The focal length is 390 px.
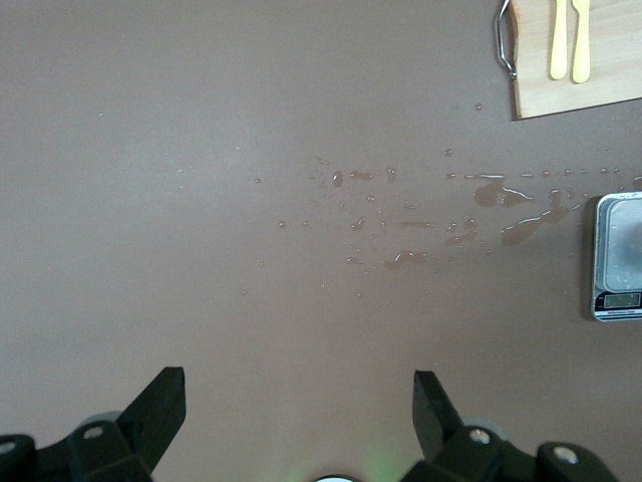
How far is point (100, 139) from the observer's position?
610mm

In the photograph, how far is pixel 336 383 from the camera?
676mm

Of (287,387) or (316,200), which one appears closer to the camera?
(316,200)

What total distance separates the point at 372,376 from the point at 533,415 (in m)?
0.290

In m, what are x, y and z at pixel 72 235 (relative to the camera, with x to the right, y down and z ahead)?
(-0.418, -0.016, 0.642)

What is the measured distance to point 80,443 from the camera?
10.2 centimetres

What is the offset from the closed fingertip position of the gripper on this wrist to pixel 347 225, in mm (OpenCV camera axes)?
(48, -94, 459)

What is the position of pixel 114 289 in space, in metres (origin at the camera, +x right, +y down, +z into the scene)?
(-0.356, 0.075, 0.658)

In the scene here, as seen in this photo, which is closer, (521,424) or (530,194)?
(530,194)

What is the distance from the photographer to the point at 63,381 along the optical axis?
0.693 m

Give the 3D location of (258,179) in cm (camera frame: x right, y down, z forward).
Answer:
(-10.4, -10.4, 61.4)

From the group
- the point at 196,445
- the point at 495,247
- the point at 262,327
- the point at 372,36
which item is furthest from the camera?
the point at 196,445

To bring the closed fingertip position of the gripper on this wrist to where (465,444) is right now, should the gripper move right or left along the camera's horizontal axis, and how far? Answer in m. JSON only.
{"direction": "right", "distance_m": 0.048}

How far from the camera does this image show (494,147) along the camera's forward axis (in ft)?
1.944

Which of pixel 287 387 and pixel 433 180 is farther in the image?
pixel 287 387

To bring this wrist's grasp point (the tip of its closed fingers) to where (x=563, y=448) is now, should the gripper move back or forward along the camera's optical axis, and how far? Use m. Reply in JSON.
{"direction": "back", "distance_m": 0.067}

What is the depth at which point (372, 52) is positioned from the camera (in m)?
0.573

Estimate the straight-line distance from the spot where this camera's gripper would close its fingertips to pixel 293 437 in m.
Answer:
0.607

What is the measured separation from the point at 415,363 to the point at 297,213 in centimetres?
32.4

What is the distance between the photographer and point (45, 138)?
0.613 meters

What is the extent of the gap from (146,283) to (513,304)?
24.09 inches

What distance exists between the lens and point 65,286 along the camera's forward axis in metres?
0.659

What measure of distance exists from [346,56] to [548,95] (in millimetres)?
301

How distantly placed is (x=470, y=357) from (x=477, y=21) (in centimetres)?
52.6

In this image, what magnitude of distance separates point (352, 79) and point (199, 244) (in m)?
0.354

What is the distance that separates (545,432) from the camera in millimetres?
678

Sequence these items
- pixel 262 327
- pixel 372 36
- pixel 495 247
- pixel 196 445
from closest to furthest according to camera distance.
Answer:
pixel 372 36 → pixel 495 247 → pixel 262 327 → pixel 196 445
